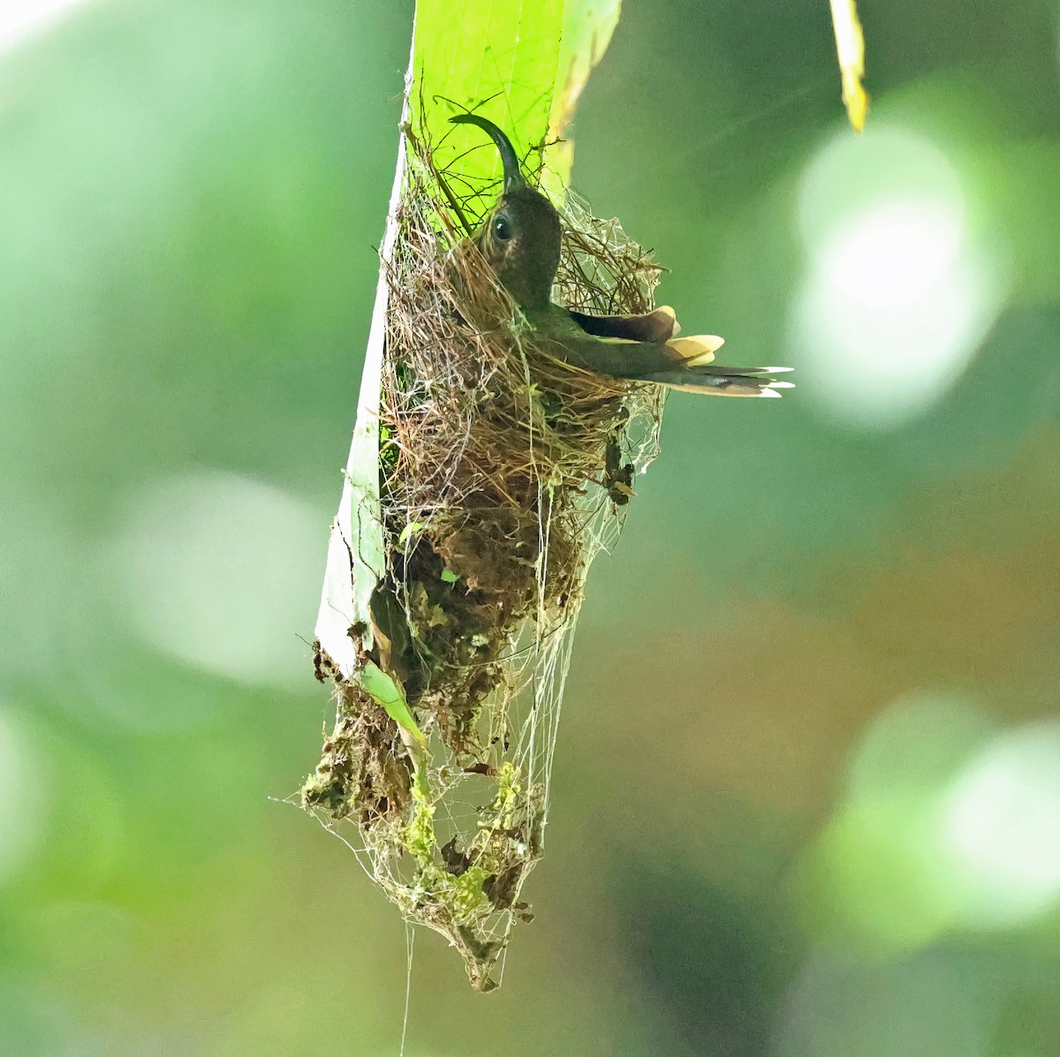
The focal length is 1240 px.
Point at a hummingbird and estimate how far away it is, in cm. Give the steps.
Pixel: (579, 333)
Opposite edges: (450, 120), (777, 396)
Size in pixels = sqrt((777 - 450)^2 + (396 - 120)^2) = 428 px
Physical size: about 10.0 cm
Distance from the camera = focal length * physical size / size in pixels = 1240 * 10.0 / 428 = 29.0 cm
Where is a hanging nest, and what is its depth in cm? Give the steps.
Pixel: (480, 562)
Opposite edges: (473, 981), (537, 154)
Size in pixels = sqrt((537 - 473)^2 + (981 - 154)^2) = 829 px
Physical size: about 21.4 cm
Distance from the camera = focal length * physical size / size in pixels = 1240 * 21.4 / 829 = 32.0 cm
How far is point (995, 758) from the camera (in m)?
0.45
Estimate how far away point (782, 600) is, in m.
0.46
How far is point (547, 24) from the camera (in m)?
0.31
